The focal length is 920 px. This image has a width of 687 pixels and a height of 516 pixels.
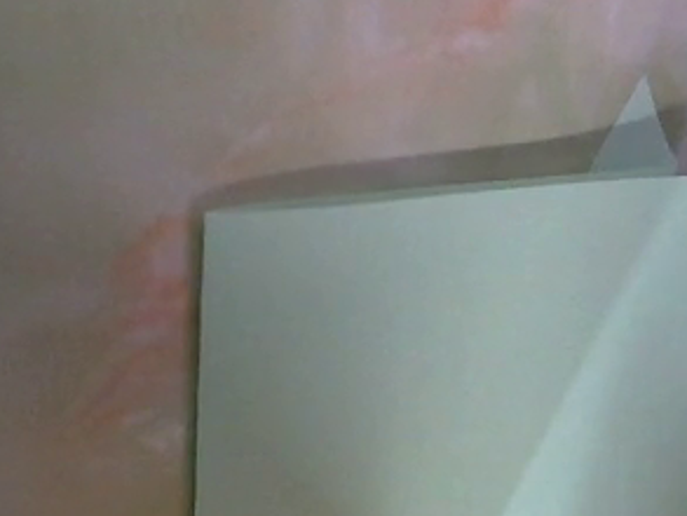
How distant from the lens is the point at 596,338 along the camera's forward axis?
10.5cm

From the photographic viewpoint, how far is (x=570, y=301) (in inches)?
3.99

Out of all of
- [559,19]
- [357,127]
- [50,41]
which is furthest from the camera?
[559,19]

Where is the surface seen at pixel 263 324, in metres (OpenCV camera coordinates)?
(-0.006, 0.005, 0.072)

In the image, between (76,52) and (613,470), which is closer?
(76,52)

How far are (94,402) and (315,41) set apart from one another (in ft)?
0.10

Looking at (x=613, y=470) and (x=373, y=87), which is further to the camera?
(x=613, y=470)

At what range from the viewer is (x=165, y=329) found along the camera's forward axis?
0.07 metres

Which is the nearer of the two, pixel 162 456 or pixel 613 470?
pixel 162 456

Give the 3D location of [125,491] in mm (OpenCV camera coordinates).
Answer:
(-16, 17, 66)

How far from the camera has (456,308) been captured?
88mm

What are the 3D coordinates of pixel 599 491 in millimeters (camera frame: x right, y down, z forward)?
(31, 28, 109)

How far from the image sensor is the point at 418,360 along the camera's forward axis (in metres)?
0.09

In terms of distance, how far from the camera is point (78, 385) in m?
0.06

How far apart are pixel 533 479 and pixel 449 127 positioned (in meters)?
0.04

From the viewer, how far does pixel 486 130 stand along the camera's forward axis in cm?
9.1

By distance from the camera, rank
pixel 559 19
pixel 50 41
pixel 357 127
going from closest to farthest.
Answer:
1. pixel 50 41
2. pixel 357 127
3. pixel 559 19

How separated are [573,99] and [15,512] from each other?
0.07 m

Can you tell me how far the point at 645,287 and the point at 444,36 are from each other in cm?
4.5

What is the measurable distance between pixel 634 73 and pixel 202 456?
0.07 metres

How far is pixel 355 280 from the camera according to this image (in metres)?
0.08

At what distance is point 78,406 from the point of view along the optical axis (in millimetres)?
62
